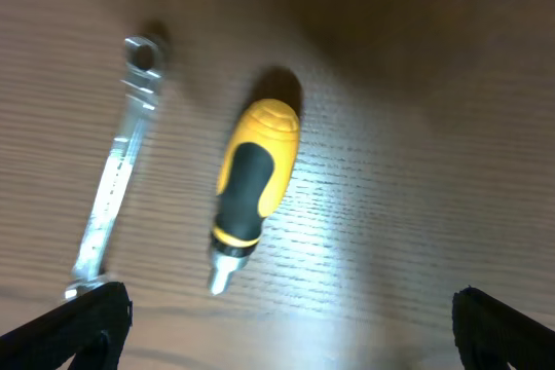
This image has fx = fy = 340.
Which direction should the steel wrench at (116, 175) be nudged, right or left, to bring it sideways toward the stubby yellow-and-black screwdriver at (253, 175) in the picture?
Right.
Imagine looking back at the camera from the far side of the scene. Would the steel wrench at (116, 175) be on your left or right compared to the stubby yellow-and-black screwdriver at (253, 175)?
Right.
